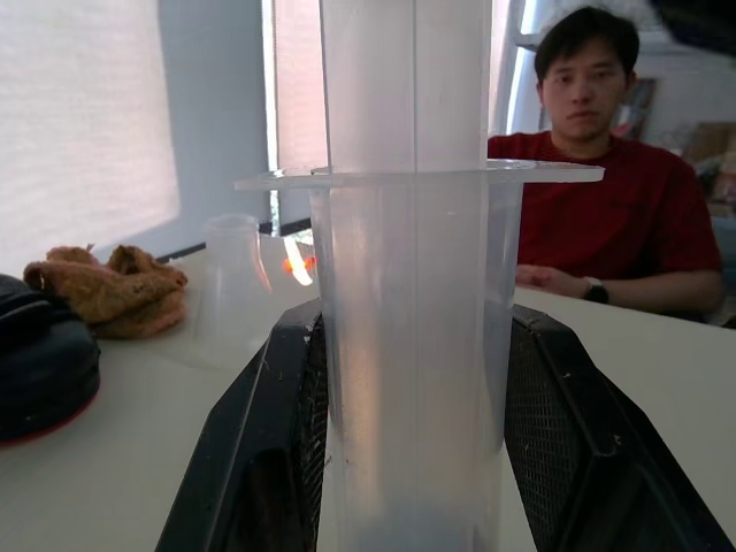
front-most of pixel [414, 71], pixel [117, 139] ... pixel [414, 71]
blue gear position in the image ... Not in the image.
the seated person at [610, 219] range from camera (metres) ... 0.93
pixel [381, 133] depth from viewpoint (metres) ... 0.07
